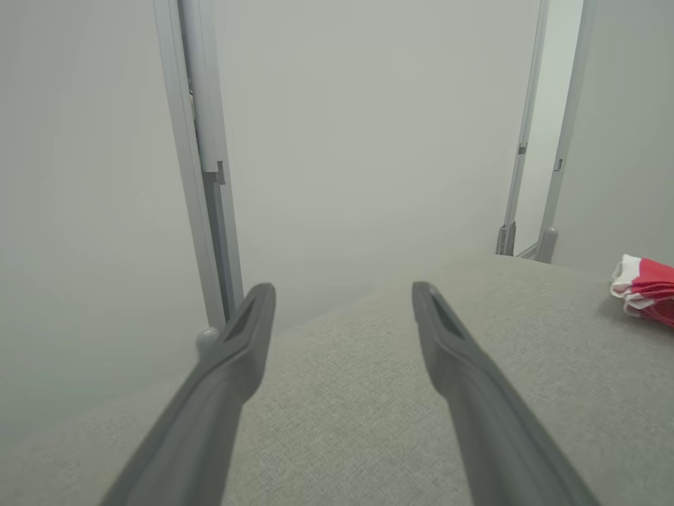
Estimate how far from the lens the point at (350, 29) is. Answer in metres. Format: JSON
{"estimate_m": 0.618}
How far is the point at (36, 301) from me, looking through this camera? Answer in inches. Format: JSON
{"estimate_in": 16.6}
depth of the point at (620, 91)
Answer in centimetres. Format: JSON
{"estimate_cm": 85.5}
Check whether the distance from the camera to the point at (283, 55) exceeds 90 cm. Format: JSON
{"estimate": false}
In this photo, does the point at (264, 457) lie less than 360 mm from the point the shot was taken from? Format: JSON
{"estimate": true}
